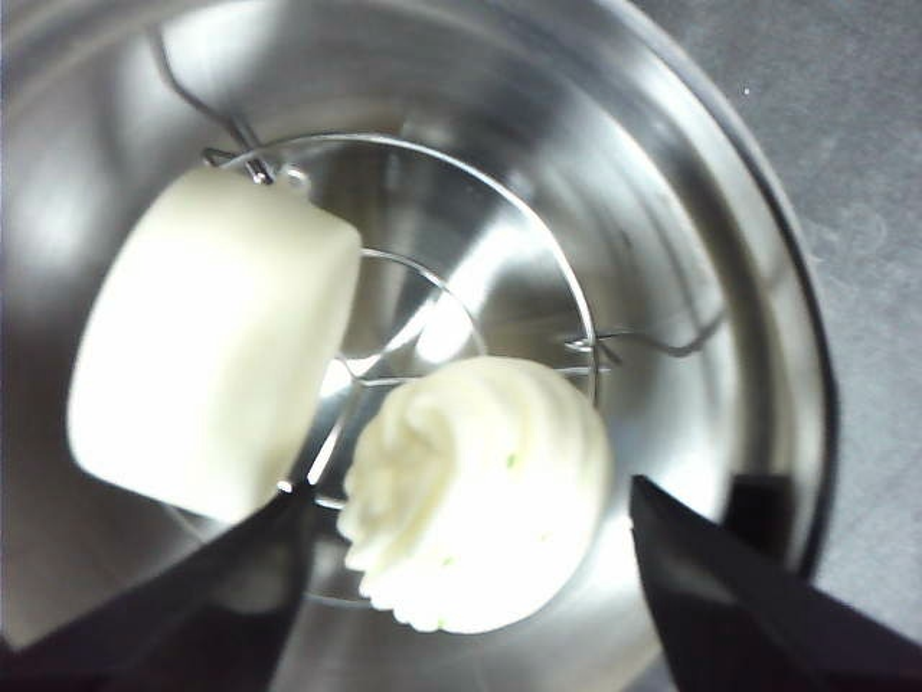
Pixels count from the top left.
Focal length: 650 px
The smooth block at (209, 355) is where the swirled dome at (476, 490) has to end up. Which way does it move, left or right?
left
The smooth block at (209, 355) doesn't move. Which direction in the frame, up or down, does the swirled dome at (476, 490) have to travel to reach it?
up
